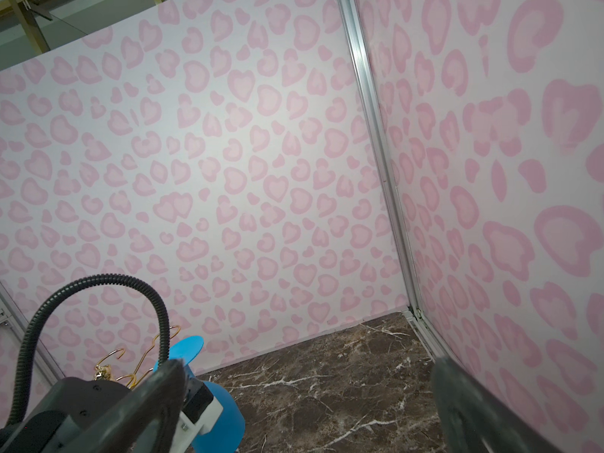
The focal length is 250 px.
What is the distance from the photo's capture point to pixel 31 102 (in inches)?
26.59

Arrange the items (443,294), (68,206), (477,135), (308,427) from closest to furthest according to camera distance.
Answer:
(477,135), (308,427), (443,294), (68,206)

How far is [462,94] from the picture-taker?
345mm

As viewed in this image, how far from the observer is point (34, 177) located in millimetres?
721

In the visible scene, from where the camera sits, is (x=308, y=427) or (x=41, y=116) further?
(x=41, y=116)

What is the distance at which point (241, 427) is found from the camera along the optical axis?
16.63 inches

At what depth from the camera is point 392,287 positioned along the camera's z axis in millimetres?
802

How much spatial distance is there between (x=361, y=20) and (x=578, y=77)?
1.695 feet

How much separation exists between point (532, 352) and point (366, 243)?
1.461 feet

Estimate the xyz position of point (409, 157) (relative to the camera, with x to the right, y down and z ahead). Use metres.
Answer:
(0.243, -0.145, 0.569)

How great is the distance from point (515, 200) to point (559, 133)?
9.5 centimetres

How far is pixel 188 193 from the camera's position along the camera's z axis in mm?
738

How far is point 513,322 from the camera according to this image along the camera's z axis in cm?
38.4

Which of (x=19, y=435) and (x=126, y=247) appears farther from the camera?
(x=126, y=247)

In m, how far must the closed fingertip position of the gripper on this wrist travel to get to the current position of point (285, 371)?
0.706

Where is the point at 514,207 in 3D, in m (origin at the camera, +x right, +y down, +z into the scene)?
(0.269, -0.022, 0.315)

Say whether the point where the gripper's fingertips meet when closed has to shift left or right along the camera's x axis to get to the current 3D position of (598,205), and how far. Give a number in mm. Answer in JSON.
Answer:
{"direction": "right", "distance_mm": 260}

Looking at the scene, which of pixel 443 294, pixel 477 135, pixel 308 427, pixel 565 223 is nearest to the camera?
pixel 565 223

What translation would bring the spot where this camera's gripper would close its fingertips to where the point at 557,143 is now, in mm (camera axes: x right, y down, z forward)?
(243, -125, 144)

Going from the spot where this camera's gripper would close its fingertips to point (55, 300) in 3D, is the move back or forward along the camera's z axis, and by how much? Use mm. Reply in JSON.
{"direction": "forward", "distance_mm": 135}

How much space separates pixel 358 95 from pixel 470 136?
0.383 m

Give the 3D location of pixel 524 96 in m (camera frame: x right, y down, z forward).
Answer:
(0.230, -0.125, 0.257)

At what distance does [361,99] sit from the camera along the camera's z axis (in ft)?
2.167

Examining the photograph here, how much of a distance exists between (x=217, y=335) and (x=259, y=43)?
0.809 meters

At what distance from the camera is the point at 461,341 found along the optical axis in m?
0.588

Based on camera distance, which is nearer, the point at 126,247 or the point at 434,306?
the point at 434,306

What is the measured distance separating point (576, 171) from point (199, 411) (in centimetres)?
44.0
